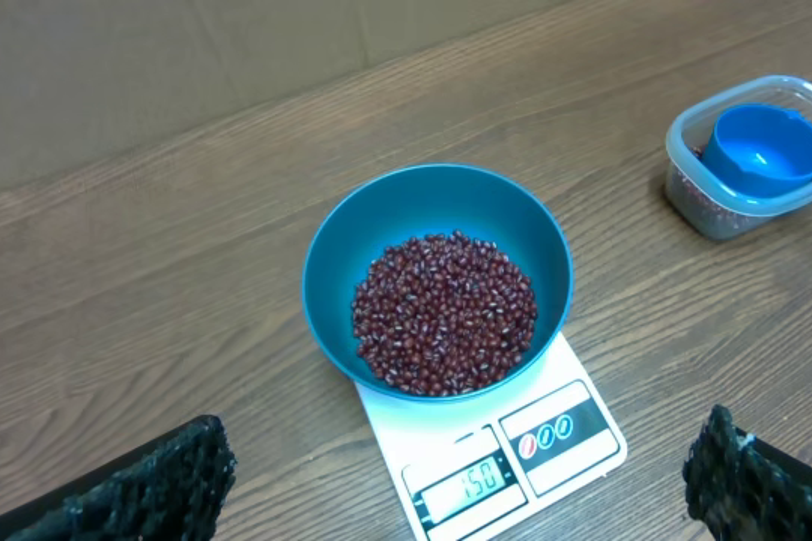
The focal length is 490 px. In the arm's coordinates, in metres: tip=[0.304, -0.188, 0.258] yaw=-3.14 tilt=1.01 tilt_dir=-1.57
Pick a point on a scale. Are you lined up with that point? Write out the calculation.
Scale: at (558, 450)
Where the gripper would land if lowered straight down: (465, 535)
Gap right in the picture ≈ 0.062 m
Gap up in the picture ≈ 0.051 m
Picture right, in the arm's axes = (cos(yaw), sin(yaw)) = (cos(-3.14), sin(-3.14)) = (-1.000, -0.002)
Picture up, in the arm's axes = (-sin(yaw), cos(yaw)) = (0.002, -1.000)
Move = gap right * picture right + gap up * picture up = 0.062 * (-1.000, -0.002) + 0.051 * (0.002, -1.000) = (-0.062, -0.051) m
Target = tip + move = (0.304, -0.188) + (-0.062, -0.051) = (0.242, -0.239) m
Distance to move = sqrt((-0.062)^2 + (-0.051)^2) = 0.080 m
Lined up (within 0.02 m)? 0.080 >= 0.02, so no
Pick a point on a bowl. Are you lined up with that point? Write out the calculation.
Bowl: at (436, 203)
Where the gripper would land if lowered straight down: (465, 535)
Gap right in the picture ≈ -0.024 m
Gap up in the picture ≈ 0.216 m
Picture right, in the arm's axes = (cos(yaw), sin(yaw)) = (cos(-3.14), sin(-3.14)) = (-1.000, -0.002)
Picture up, in the arm's axes = (-sin(yaw), cos(yaw)) = (0.002, -1.000)
Move = gap right * picture right + gap up * picture up = -0.024 * (-1.000, -0.002) + 0.216 * (0.002, -1.000) = (0.024, -0.216) m
Target = tip + move = (0.304, -0.188) + (0.024, -0.216) = (0.328, -0.404) m
Distance to move = sqrt(0.024^2 + (-0.216)^2) = 0.217 m
Lined up (within 0.02 m)? 0.217 >= 0.02, so no
